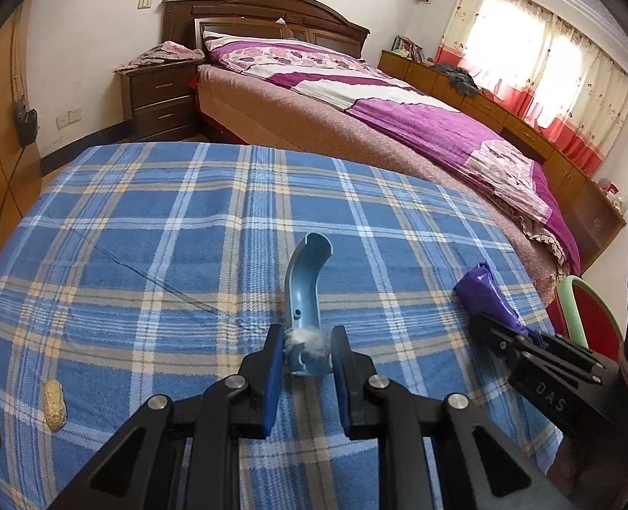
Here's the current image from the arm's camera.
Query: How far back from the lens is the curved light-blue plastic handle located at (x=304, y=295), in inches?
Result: 5.6 in
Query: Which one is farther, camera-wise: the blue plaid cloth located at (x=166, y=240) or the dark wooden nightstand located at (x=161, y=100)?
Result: the dark wooden nightstand
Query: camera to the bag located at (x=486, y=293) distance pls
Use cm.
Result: 16.2 cm
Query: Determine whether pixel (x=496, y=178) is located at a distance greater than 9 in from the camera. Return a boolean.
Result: true
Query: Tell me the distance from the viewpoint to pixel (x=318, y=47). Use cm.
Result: 165.7 cm
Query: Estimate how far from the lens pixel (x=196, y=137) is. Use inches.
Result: 53.9 in
